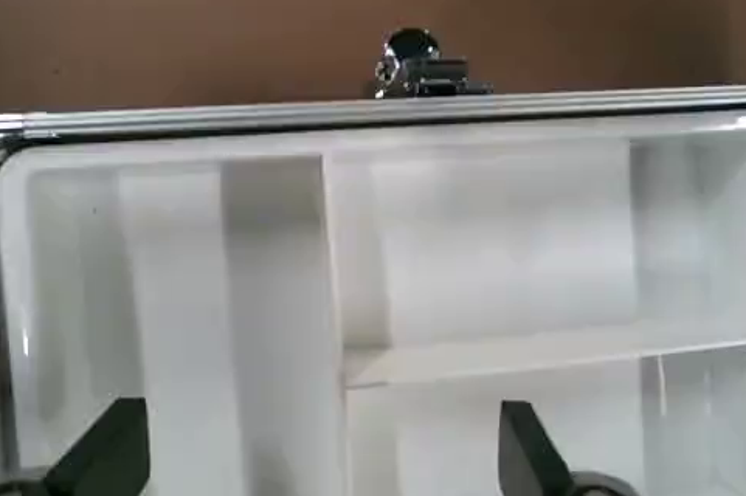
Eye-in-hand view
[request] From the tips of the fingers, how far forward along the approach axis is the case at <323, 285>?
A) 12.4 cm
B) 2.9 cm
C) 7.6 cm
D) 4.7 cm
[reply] D)
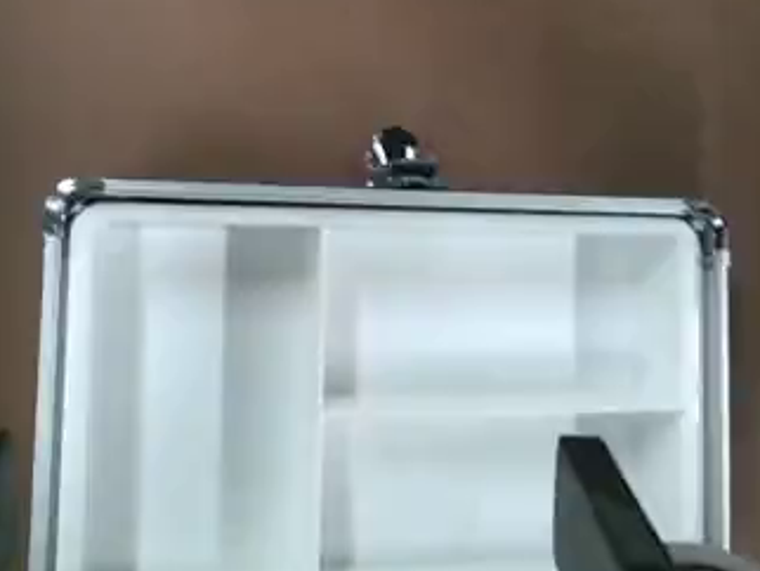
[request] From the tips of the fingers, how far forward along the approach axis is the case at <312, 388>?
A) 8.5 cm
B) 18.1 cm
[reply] B)
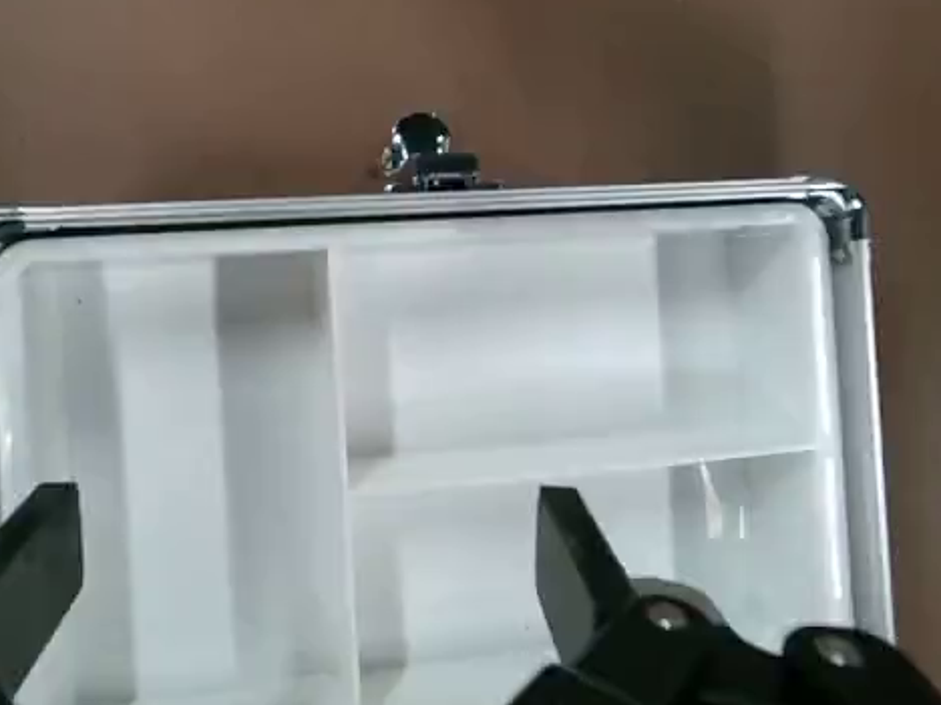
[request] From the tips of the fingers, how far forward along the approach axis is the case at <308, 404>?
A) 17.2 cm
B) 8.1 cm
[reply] B)
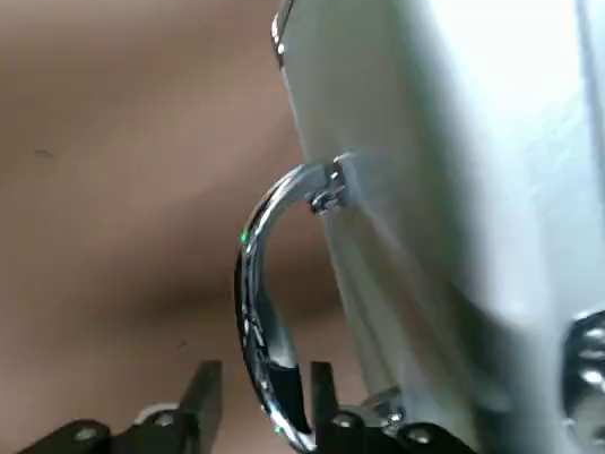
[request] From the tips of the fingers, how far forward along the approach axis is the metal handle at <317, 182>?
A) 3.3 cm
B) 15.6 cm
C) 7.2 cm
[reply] A)
